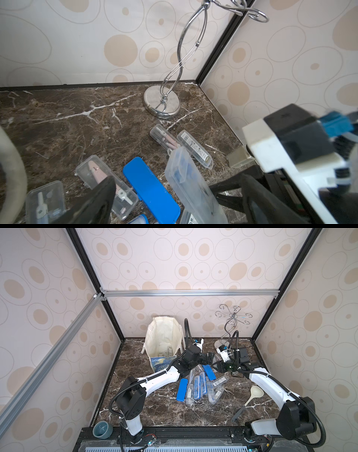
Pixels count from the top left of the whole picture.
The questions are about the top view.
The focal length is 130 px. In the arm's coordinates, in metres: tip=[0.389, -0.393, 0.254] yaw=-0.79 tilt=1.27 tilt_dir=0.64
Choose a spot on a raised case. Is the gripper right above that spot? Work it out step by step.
Raised case: pixel (193, 186)
Spot straight below the gripper: (129, 219)
Gap right in the picture ~ 0.032 m
Gap up in the picture ~ 0.008 m
Picture right, in the arm's axes = (cos(yaw), sin(yaw)) = (cos(-0.79), sin(-0.79)) = (0.704, -0.710)
Picture up, in the arm's axes = (-sin(yaw), cos(yaw)) = (0.710, 0.704)
Move = gap right * picture right + gap up * picture up = 0.032 * (0.704, -0.710) + 0.008 * (0.710, 0.704) = (0.028, -0.017) m
New position = tip + move = (0.389, -0.393) + (0.028, -0.017) = (0.417, -0.410) m
Length of the move = sqrt(0.028**2 + (-0.017)**2) = 0.033 m
Lined up (within 0.02 m)? 0.033 >= 0.02, so no
